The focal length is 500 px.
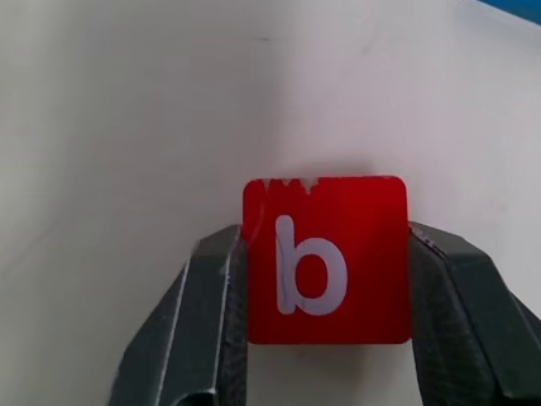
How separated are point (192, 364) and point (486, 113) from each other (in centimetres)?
8.2

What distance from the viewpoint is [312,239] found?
3.62 inches

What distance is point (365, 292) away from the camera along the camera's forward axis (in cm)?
9.0

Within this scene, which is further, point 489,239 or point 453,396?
point 489,239

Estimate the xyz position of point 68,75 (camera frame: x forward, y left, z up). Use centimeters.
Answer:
(10.7, 4.4, 2.8)

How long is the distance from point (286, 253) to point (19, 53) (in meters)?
0.073

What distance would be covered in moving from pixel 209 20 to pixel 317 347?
0.074 metres

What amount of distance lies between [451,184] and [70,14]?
3.58 inches

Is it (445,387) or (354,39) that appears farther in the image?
(354,39)

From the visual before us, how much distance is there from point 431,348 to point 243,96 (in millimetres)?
63

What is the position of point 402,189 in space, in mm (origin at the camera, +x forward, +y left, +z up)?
(92, -24, 3)

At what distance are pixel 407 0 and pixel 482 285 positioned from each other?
0.224 feet

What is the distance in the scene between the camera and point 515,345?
0.062 m

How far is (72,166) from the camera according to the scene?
0.106 meters

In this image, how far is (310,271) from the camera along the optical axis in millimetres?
91

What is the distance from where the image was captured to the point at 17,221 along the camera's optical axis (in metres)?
0.104

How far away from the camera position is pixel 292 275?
0.092 metres

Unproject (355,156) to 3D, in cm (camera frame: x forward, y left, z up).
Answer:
(10.7, -1.8, 1.0)

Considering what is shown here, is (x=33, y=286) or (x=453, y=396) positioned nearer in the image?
(x=453, y=396)

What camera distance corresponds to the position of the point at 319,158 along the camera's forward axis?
107 mm

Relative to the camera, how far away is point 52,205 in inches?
4.12
